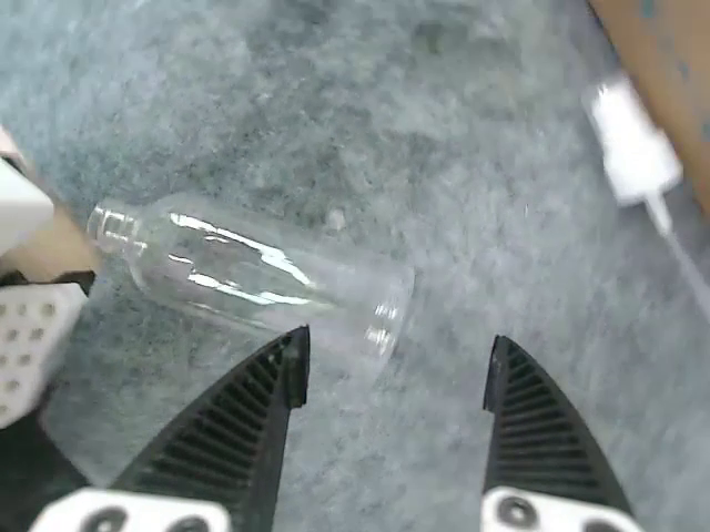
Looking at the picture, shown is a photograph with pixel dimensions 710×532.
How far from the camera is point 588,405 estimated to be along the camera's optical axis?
0.21 m

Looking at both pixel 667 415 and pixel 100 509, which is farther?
pixel 667 415

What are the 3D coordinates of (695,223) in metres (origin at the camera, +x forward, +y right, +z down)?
(0.205, 0.134, -0.018)

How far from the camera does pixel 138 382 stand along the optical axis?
8.14 inches

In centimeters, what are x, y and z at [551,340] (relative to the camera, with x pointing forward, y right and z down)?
(21.0, 7.8, 3.1)

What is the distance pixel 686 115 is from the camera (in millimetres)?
181

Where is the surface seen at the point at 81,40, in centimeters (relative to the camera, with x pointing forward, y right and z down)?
(19.6, -11.1, -8.9)

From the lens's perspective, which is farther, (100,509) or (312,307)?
(312,307)

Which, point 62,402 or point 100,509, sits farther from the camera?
point 62,402

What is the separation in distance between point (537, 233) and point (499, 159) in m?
0.03

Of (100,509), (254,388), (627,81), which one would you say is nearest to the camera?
(100,509)

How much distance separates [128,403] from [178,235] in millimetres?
73

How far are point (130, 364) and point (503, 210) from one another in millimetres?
165

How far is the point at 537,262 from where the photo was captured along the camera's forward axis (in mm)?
207

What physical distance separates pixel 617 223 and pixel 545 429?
0.14 meters

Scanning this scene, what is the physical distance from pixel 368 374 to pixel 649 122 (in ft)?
0.47

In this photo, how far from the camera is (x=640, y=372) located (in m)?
0.21

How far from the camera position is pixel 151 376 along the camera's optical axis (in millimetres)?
207

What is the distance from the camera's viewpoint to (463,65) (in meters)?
0.20

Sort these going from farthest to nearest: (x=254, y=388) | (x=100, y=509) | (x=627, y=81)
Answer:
(x=627, y=81)
(x=254, y=388)
(x=100, y=509)

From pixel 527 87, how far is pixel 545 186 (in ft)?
0.13

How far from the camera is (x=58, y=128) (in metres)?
0.20

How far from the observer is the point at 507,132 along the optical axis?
0.663 ft
